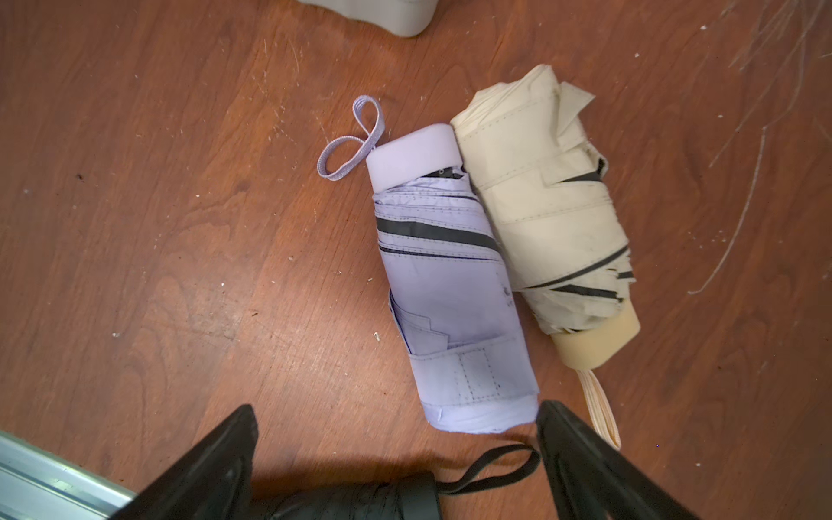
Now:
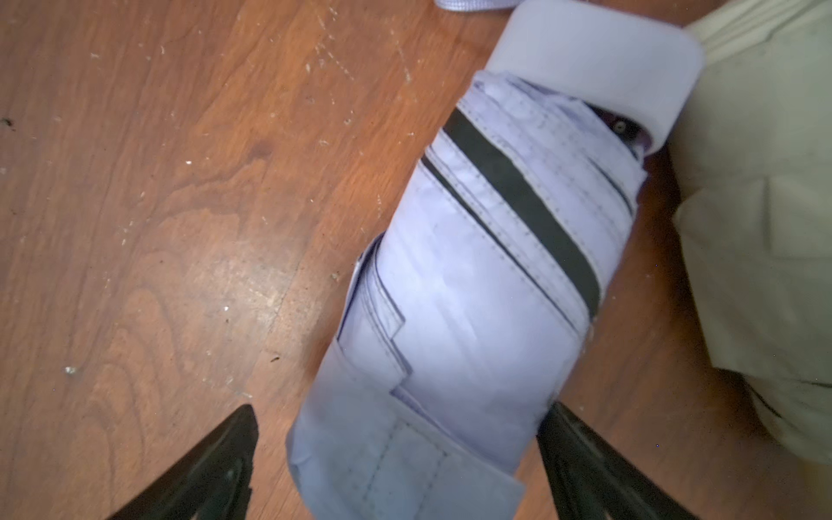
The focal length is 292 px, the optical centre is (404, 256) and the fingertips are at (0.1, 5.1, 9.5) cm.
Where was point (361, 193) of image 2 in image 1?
[304, 208]
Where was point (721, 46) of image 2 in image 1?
[463, 129]
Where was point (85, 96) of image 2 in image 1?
[131, 160]
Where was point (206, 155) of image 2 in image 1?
[208, 191]
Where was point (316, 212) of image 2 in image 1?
[277, 221]
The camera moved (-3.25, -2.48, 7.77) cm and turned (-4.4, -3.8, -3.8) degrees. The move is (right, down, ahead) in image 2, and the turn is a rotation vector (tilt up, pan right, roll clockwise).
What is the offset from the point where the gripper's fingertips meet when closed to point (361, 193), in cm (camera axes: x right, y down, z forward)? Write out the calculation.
Match in image 1: (304, 208)
Lens distortion: small
With the camera's turn undone = (304, 208) rotated by (4.4, 3.8, 3.8) degrees = (328, 180)
Parallax in x = 328 − 361 = -33 px
Pixels from centre = 328 − 404 = -76 px
Depth = (focal length × move right − pixels from centre × move ahead) / parallax = (292 × (-3.25) − (-76) × 7.77) / (-33) = (-949 − (-590.52)) / (-33) = -358.48 / (-33) = 10.9 cm
Right of the camera = (x − centre x) × depth / focal length = (361 − 404) × 10.9 / 292 = -1.6 cm
Down from the camera = (y − centre y) × depth / focal length = (193 − 256) × 10.9 / 292 = -2.4 cm
Offset = (right, down, depth) − fingertips = (-1.6, -2.4, 10.9) − (0.1, 5.1, 9.5) = (-1.7, -7.5, 1.4) cm
Would the fingertips close on that exact spot? no
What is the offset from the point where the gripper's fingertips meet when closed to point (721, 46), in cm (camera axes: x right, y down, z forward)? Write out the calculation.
Match in image 1: (463, 129)
Lens distortion: small
With the camera's turn undone = (463, 129) rotated by (4.4, 3.8, 3.8) degrees = (496, 104)
Parallax in x = 496 − 721 = -225 px
Pixels from centre = 496 − 404 = 92 px
Depth = (focal length × move right − pixels from centre × move ahead) / parallax = (292 × (-3.25) − 92 × 7.77) / (-225) = (-949 − 714.84) / (-225) = -1663.84 / (-225) = 7.4 cm
Right of the camera ≈ 8.1 cm
Down from the camera ≈ -5.0 cm
Offset = (right, down, depth) − fingertips = (8.1, -5.0, 7.4) − (0.1, 5.1, 9.5) = (8.0, -10.1, -2.1) cm
Would the fingertips close on that exact spot? no
